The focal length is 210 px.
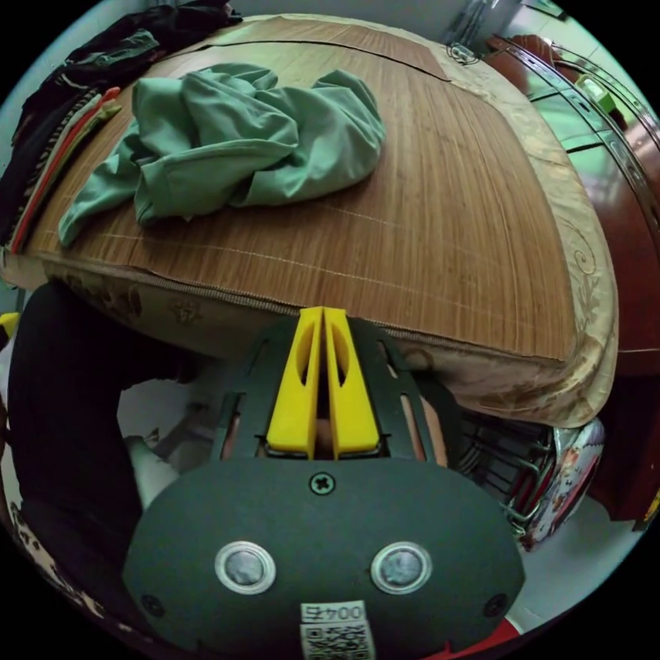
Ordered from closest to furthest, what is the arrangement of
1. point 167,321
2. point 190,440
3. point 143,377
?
1. point 167,321
2. point 143,377
3. point 190,440

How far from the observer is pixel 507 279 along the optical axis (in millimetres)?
207

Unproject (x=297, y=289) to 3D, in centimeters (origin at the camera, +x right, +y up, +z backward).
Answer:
(-2.7, 3.3, -17.0)

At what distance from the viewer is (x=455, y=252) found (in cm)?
20.0

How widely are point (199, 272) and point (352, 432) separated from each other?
0.17m

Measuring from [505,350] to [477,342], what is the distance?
45 mm

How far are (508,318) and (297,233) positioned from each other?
0.815 feet

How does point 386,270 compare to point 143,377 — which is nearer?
point 386,270

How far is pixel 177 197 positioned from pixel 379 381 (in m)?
0.21

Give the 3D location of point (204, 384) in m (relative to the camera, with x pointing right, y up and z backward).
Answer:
(-0.417, -0.185, -0.635)

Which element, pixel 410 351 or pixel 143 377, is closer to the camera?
pixel 410 351

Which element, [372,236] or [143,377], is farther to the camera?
[143,377]

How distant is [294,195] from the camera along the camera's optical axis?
164mm

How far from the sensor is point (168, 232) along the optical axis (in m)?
0.16

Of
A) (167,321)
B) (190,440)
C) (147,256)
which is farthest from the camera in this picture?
(190,440)

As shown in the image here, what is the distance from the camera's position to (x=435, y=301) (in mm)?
188

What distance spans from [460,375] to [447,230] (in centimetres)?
16.0

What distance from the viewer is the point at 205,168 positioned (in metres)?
0.13

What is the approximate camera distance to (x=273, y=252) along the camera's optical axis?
17.1cm

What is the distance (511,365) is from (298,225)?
27.7cm

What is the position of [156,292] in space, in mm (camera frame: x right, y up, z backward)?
(-161, 33, -159)

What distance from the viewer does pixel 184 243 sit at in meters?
0.16

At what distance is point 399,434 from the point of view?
0.205 feet
